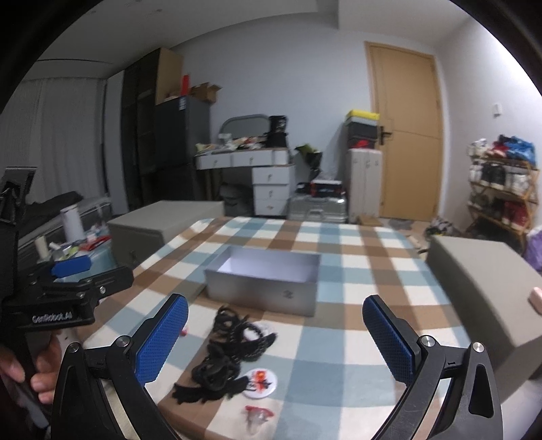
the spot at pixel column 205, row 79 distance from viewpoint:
200.0 centimeters
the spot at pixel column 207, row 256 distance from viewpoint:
50.5 centimeters
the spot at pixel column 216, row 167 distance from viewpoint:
192.9 centimeters
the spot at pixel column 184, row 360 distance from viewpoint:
21.8 centimeters
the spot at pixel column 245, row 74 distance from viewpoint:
190.4 centimeters
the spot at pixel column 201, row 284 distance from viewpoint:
39.1 centimeters
